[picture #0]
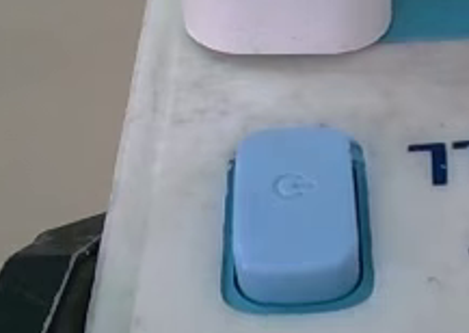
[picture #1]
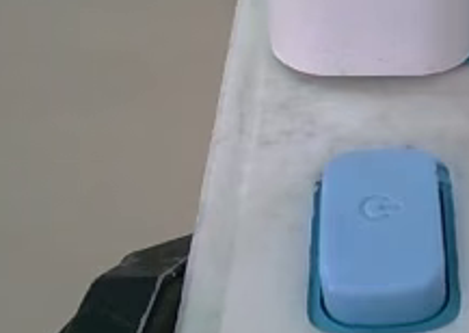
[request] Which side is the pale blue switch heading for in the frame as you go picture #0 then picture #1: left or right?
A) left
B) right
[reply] B)
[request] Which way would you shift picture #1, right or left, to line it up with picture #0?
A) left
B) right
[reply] A)
